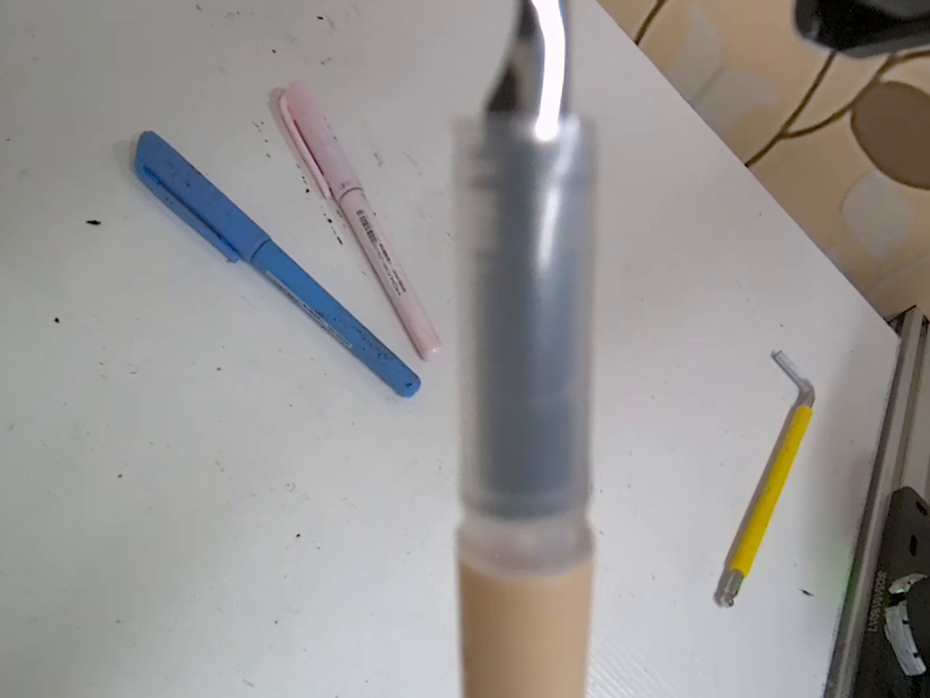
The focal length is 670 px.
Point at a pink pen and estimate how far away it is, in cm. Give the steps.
Location: (304, 123)
Edges: (286, 89), (430, 357)
Span in the image = √((430 - 286)² + (357 - 89)²) = 304 px
Actual span ≈ 13.7 cm
Depth = focal length × actual span / span in the image = 670 × 13.7 / 304 = 30.2 cm
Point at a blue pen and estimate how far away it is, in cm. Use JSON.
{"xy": [203, 206], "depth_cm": 26.1}
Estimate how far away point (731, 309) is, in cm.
43.7
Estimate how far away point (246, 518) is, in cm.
23.3
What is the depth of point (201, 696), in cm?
20.6
